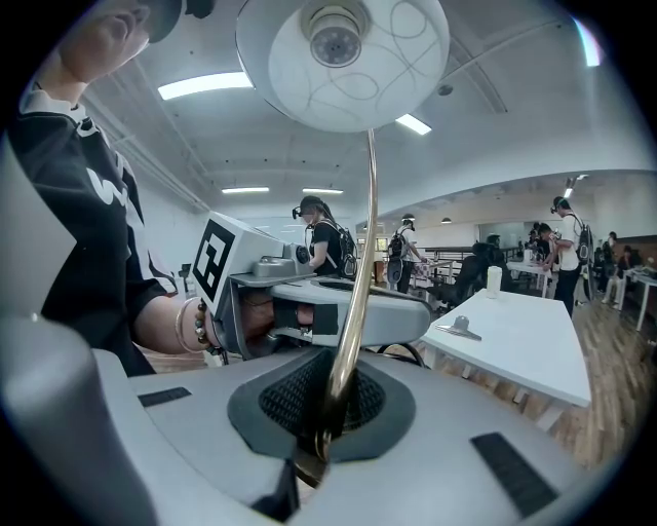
1. how far away is the spot at (343,221) from the camera in this shot
Use centimeters.
578cm, roughly.
2. From the camera's point of view, how much farther is the spot at (275,139) than the spot at (461,276) in centimeters?
About 137cm further away.
3. Please compute the straight-line distance between the spot at (461,276) and the spot at (303,159). Use centimeters.
Around 451cm.
